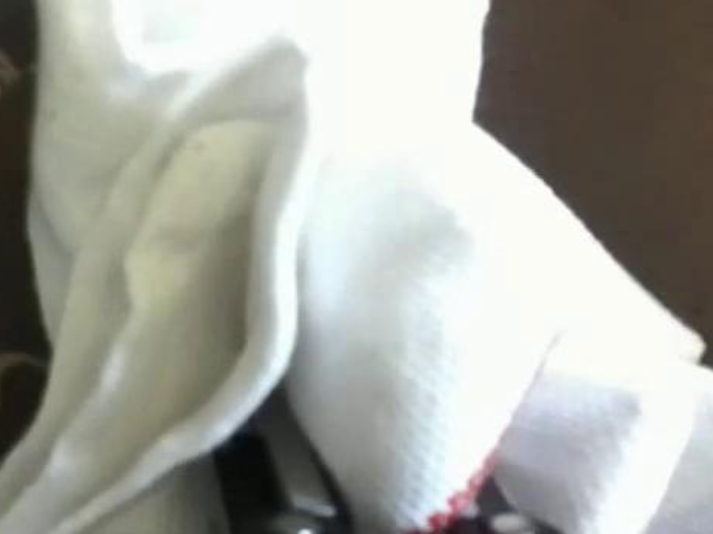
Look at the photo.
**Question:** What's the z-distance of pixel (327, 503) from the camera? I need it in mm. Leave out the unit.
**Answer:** 138

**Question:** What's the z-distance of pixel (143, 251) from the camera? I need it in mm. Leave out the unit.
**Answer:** 146

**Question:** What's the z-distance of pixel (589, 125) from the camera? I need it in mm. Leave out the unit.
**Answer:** 176

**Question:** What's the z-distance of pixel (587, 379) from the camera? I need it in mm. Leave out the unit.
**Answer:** 154

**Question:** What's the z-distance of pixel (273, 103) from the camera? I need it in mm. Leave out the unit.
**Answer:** 146

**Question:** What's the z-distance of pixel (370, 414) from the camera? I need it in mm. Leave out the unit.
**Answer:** 139

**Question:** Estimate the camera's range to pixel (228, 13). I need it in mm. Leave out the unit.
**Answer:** 151

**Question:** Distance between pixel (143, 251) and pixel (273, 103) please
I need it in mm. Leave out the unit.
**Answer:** 25

